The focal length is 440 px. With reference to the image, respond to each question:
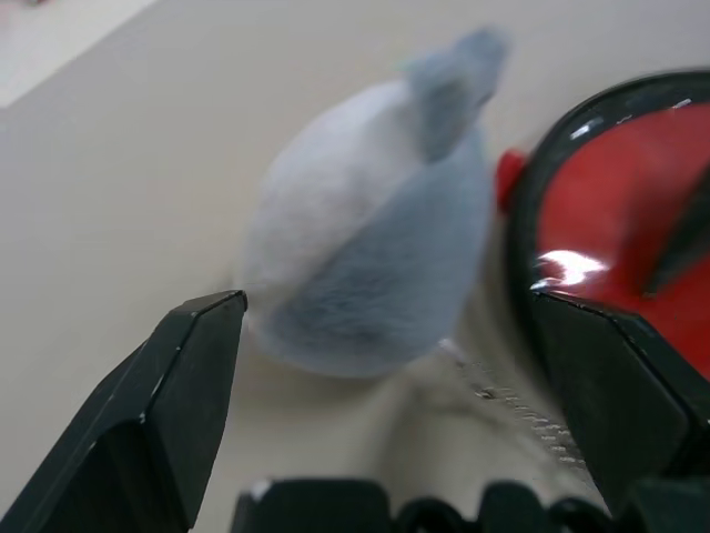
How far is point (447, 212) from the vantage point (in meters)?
0.095

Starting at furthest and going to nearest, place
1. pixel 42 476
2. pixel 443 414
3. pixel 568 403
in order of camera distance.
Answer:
pixel 443 414 → pixel 568 403 → pixel 42 476

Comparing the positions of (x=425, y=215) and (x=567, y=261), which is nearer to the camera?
(x=425, y=215)

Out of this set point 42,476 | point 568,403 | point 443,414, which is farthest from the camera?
point 443,414

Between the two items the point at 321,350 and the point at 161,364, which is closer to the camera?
the point at 161,364

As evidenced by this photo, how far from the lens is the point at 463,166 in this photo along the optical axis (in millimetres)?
95

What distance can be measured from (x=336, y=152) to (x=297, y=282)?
29mm

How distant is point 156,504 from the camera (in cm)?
6.4

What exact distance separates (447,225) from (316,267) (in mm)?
30

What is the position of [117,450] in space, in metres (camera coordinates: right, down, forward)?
(-0.032, 0.025, 0.058)

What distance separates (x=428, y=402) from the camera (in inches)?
5.46

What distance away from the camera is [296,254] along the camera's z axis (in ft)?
0.311

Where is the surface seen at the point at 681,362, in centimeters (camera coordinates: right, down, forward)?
(5.0, 1.5, 6.7)

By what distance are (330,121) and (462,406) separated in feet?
0.308

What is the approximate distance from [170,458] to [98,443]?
0.43 inches

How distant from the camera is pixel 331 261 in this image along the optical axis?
0.093 m

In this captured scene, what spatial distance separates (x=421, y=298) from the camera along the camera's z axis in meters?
0.101

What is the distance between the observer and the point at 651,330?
7.3 cm

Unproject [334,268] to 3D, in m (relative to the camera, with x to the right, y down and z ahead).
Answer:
(-0.004, 0.000, 0.093)

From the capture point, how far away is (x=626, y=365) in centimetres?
7.0

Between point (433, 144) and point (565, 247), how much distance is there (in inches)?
3.07

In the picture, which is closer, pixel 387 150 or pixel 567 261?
pixel 387 150
